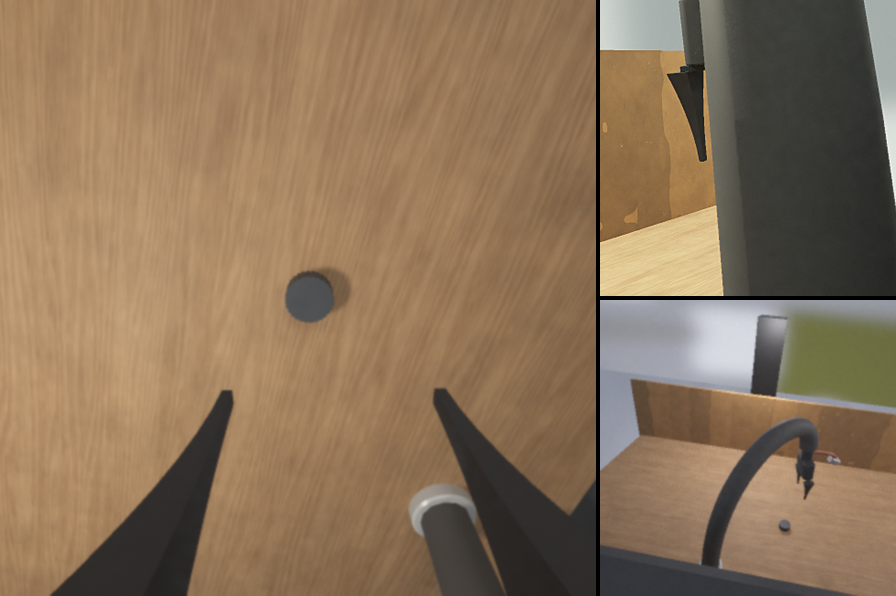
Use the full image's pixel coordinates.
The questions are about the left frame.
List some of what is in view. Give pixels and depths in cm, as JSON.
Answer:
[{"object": "cap", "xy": [309, 296], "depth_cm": 36.0}]

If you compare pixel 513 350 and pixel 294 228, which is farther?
pixel 513 350

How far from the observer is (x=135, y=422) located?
45.3 cm

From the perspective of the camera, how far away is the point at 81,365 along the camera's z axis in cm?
42.6

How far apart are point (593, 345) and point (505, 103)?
0.964 feet

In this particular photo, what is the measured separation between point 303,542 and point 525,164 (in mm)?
577

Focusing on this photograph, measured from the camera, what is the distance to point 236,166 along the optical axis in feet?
1.114

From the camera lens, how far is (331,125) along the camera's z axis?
0.324 meters

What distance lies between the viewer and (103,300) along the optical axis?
39.4cm

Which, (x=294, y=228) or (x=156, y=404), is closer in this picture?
(x=294, y=228)

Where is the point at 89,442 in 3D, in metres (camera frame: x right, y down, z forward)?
(-0.276, 0.191, 0.467)

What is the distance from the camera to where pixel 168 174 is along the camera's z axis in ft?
1.131

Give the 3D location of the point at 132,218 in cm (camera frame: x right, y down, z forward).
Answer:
(-17.1, -8.3, 36.1)

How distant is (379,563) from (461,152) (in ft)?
1.945

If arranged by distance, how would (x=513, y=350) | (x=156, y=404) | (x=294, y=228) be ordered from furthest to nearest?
(x=156, y=404) → (x=513, y=350) → (x=294, y=228)

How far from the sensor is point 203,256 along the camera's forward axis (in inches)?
14.67

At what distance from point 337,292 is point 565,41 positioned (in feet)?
0.992

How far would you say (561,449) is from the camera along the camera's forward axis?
0.448m
